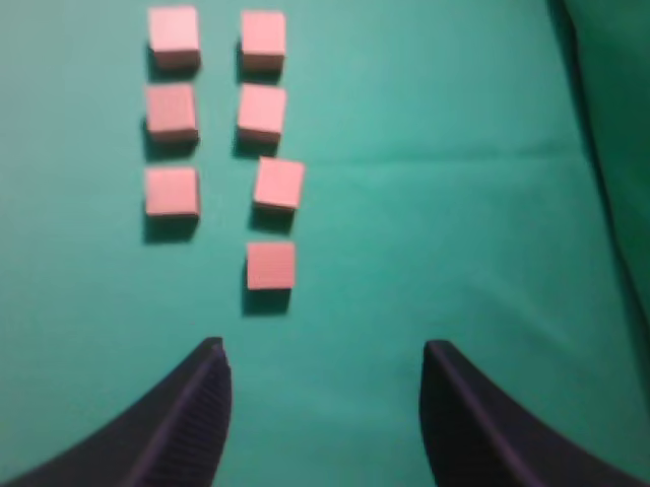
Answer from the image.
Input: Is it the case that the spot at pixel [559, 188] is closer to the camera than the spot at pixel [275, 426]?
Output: No
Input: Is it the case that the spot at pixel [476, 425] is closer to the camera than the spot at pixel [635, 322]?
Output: Yes
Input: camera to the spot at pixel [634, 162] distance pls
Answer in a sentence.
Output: From where the picture was taken, the spot at pixel [634, 162] is about 34.9 centimetres away.
